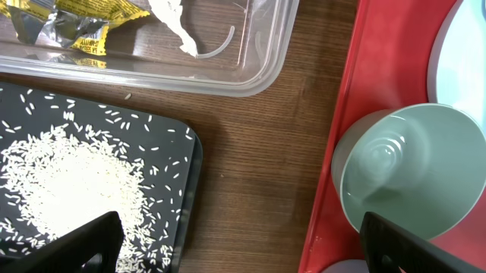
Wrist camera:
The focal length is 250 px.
Still short of the black tray @ (178, 143) after the jaws advance 18 centimetres straight ahead?
Answer:
No
With 7.9 centimetres more along my pointing direction, would I still be short of the red tray @ (397, 25)?
Answer:
Yes
Compared with the jaws, is the black tray @ (178, 143) on the left or the right?
Answer:
Left
sideways + vertical offset from gripper axis to the red tray @ (397, 25)
Give it in cm.
Answer:
13.1 centimetres right; 6.7 centimetres up
